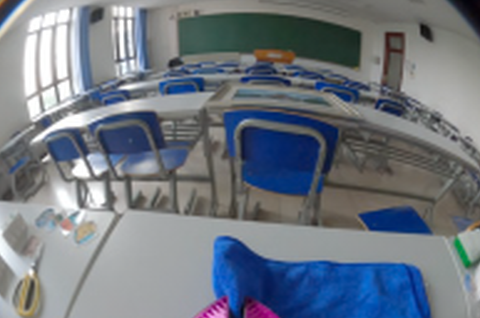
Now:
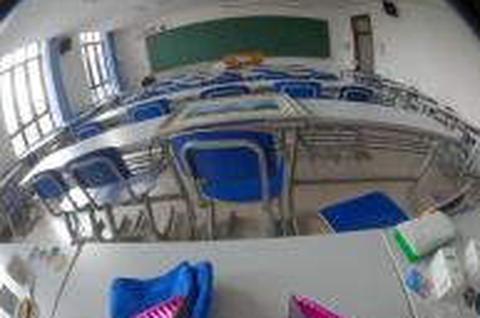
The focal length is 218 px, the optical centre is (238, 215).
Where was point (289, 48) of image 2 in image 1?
[320, 52]
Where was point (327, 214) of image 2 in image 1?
[366, 220]
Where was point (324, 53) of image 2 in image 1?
[353, 63]
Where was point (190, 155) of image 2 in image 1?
[244, 133]
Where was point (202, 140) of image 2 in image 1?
[262, 120]
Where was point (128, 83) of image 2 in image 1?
[153, 61]
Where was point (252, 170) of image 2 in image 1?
[307, 161]
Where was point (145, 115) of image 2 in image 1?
[177, 91]
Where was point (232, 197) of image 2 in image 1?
[273, 187]
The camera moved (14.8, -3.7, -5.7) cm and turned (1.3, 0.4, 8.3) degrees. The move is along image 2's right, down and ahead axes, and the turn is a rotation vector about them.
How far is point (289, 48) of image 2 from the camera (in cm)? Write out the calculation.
Match in image 1: (320, 52)
Lens distortion: too large to triangulate
Depth ≈ 478.7 cm
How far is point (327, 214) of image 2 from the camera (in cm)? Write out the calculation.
Match in image 1: (366, 220)
Lens distortion: too large to triangulate
Depth ≈ 83.6 cm
